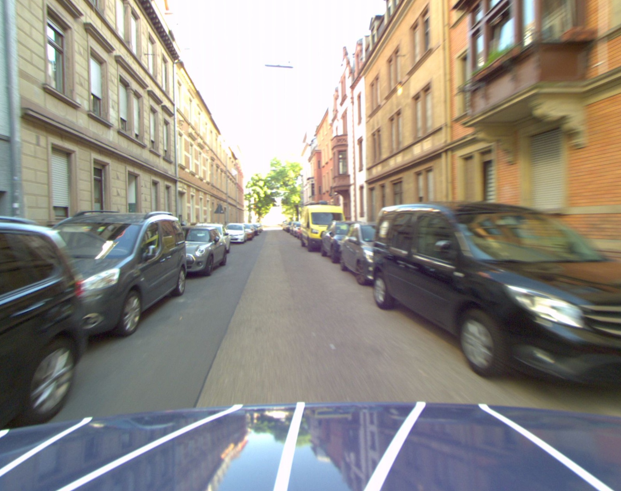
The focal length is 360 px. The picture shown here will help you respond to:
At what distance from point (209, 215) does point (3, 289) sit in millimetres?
30037

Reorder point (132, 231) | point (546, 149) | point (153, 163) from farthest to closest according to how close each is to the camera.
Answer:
point (153, 163), point (546, 149), point (132, 231)

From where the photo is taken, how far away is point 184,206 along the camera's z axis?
902 inches

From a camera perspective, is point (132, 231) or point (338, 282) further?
point (338, 282)

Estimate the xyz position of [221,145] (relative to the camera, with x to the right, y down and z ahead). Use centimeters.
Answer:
(-1023, -1141, 3981)

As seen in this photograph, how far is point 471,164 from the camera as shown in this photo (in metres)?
11.8

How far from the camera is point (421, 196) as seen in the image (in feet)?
52.3

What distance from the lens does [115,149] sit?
12.3 m

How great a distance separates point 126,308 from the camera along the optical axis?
4853 millimetres

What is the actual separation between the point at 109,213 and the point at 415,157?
12515mm

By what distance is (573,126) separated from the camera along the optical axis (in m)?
7.19

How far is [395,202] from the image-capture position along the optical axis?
19365 millimetres

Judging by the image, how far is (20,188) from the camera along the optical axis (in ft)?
25.3

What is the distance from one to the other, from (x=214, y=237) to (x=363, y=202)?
16343mm

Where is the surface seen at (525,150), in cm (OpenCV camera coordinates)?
(543, -241, 902)

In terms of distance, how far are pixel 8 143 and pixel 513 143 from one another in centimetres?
1187

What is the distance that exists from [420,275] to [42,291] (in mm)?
3890

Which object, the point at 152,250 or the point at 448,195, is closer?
the point at 152,250

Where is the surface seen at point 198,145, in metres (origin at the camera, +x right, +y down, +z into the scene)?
(-8.62, -7.62, 26.55)

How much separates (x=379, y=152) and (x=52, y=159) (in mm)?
17012

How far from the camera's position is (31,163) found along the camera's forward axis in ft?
26.5

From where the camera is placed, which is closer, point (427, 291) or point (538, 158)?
point (427, 291)

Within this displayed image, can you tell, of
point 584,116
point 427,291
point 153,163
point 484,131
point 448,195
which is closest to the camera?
point 427,291
